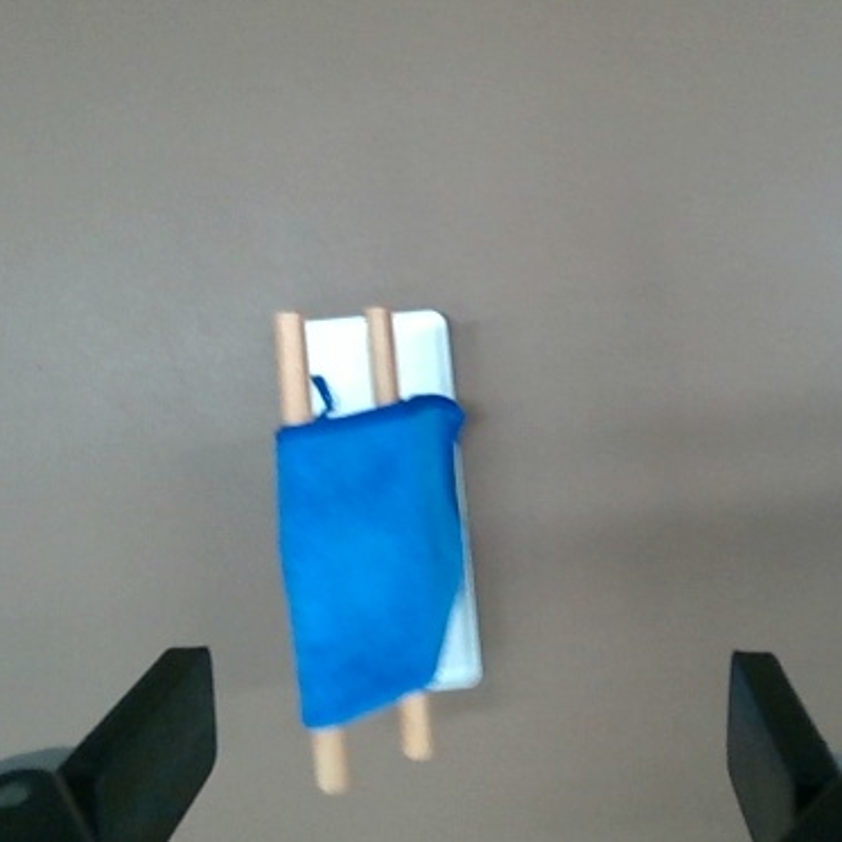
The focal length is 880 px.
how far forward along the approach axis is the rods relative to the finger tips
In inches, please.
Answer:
10.6 inches
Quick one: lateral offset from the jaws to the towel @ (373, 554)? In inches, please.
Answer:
Left 2.7 inches
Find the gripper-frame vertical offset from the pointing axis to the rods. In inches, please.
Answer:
Up 1.6 inches
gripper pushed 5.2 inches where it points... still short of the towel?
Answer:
Yes
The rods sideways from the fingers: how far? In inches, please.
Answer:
Left 4.2 inches
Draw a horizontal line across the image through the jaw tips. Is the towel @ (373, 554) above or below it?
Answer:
Above
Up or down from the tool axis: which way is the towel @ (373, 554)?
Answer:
Down
